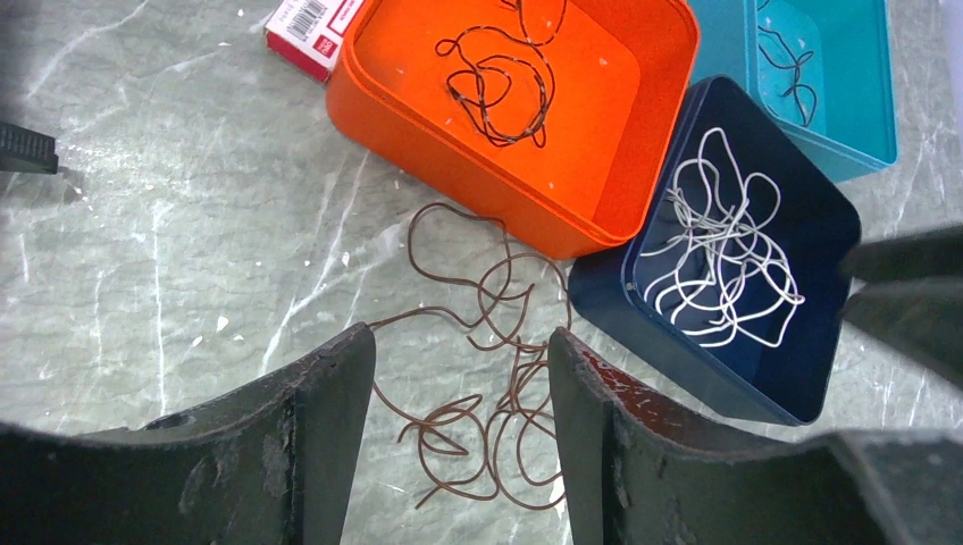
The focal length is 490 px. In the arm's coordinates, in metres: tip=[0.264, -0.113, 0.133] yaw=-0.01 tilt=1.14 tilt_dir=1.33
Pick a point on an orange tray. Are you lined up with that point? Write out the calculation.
Orange tray: at (570, 190)
Going straight down, the gripper lands at: (365, 349)
Offset right in the picture: about 0.130 m
Offset up in the picture: about 0.108 m
Picture right, in the arm's axes = (cos(yaw), sin(yaw)) = (cos(-0.01), sin(-0.01)) = (1.000, -0.010)
Picture up, in the arm's axes = (-sin(yaw), cos(yaw)) = (0.010, 1.000)
Move = offset right * picture right + offset up * picture up = 0.130 * (1.000, -0.010) + 0.108 * (0.010, 1.000) = (0.131, 0.107) m
Goal = tip + move = (0.264, -0.113) + (0.131, 0.107) = (0.395, -0.006) m
Length of the move = sqrt(0.131^2 + 0.107^2) = 0.169 m
Lined up (within 0.02 m)? 0.169 >= 0.02, so no
